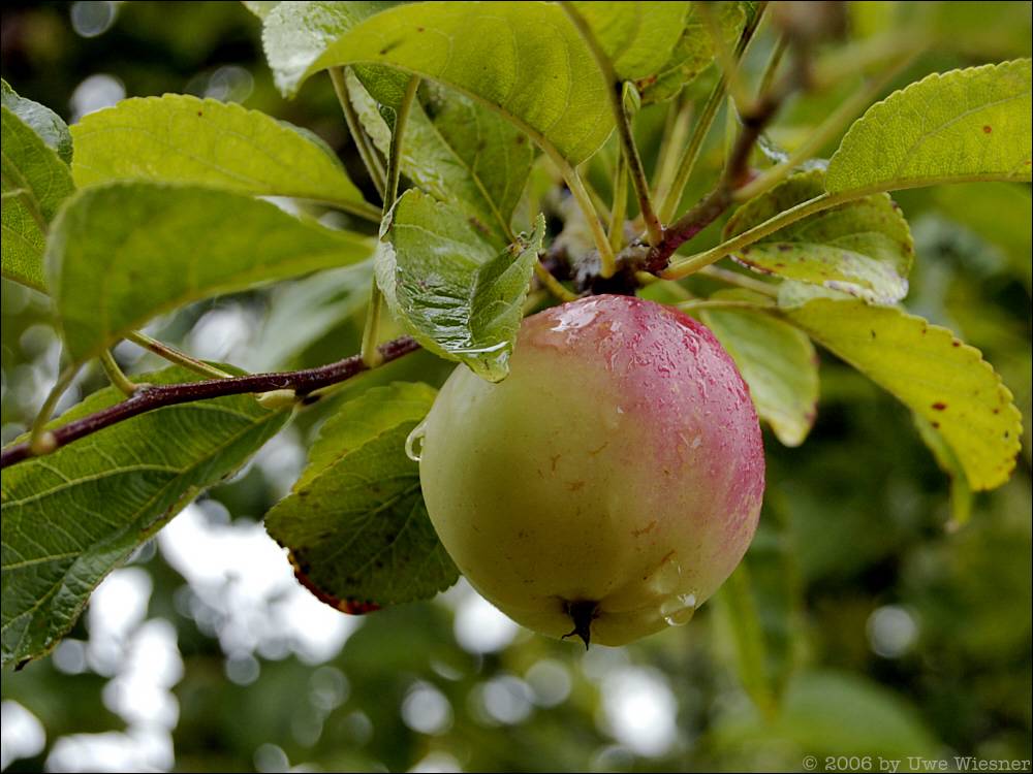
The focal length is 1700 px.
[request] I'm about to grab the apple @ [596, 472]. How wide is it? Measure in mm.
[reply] 61 millimetres.
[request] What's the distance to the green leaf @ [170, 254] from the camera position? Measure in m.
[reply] 0.263 metres.
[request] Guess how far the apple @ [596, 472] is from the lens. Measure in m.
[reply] 0.300 metres.
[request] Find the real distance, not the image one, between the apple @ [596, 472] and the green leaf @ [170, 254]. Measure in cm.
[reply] 8.5 centimetres.
